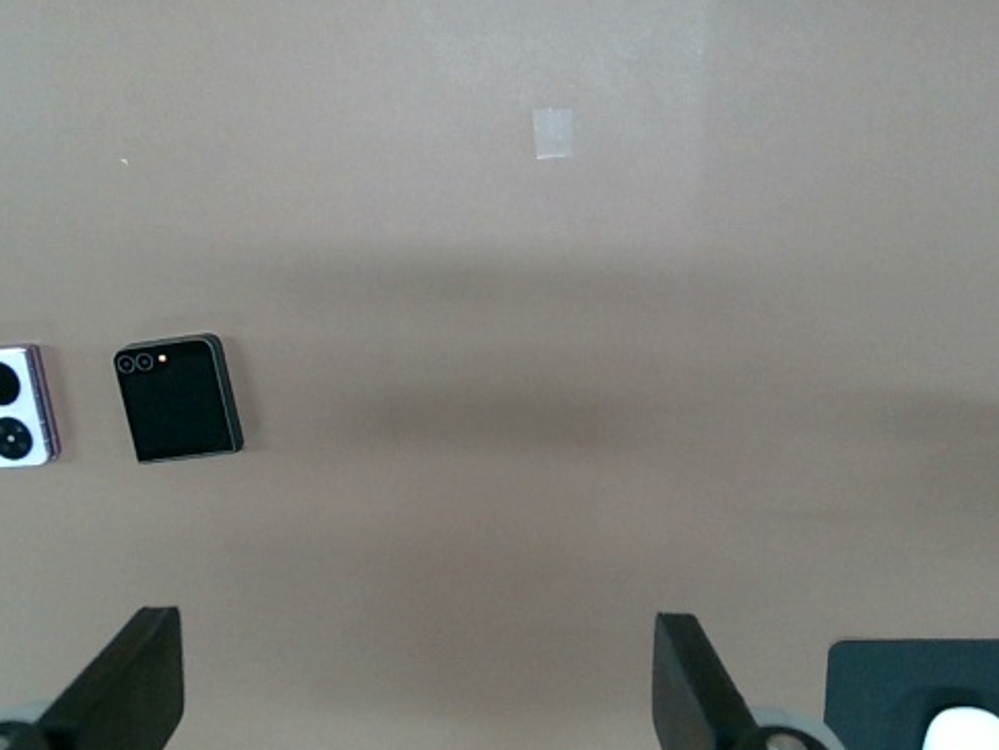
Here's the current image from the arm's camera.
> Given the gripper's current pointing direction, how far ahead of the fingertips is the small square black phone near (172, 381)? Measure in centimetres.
approx. 37.6 centimetres
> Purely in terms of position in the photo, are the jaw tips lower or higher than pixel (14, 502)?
lower
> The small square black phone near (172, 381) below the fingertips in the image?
no
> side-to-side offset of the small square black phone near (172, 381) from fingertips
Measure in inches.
left 7.6 inches
